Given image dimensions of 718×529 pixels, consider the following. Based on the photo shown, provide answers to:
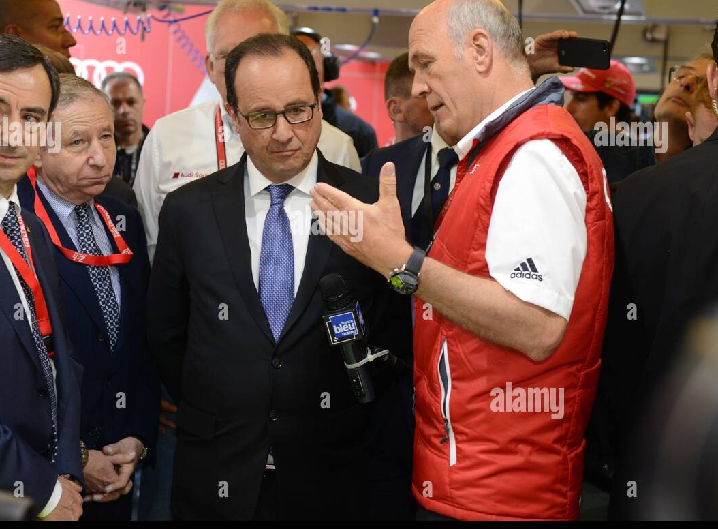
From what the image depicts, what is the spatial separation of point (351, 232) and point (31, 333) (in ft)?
2.36

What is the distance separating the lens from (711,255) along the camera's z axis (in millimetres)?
1813

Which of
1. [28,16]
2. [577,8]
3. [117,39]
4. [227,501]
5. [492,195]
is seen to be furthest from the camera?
[117,39]

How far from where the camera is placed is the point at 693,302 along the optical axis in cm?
184

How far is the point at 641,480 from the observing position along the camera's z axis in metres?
1.88

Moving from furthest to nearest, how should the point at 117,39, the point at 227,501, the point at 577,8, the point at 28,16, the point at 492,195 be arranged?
1. the point at 117,39
2. the point at 577,8
3. the point at 28,16
4. the point at 227,501
5. the point at 492,195

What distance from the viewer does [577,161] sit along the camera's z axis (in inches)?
67.5

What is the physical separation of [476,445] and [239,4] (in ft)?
6.16

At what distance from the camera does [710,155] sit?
1.85m

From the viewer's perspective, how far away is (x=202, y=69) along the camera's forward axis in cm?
619

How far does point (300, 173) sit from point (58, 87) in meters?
0.63

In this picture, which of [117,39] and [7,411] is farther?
[117,39]

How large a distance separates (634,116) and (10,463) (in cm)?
393

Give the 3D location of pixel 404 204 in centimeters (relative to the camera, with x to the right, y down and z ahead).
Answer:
(14, -18, 271)

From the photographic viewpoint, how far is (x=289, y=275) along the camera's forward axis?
86.0 inches

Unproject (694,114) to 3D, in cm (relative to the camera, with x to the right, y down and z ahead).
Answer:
(99, -44, 265)

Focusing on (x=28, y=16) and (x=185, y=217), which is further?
(x=28, y=16)

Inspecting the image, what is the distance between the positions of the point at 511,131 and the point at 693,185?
1.33ft

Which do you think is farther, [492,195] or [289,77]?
[289,77]

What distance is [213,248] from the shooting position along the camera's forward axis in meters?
2.19

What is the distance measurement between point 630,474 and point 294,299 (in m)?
0.85

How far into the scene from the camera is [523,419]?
1.75m

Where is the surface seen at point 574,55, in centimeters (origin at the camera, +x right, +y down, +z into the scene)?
(55, -53, 229)
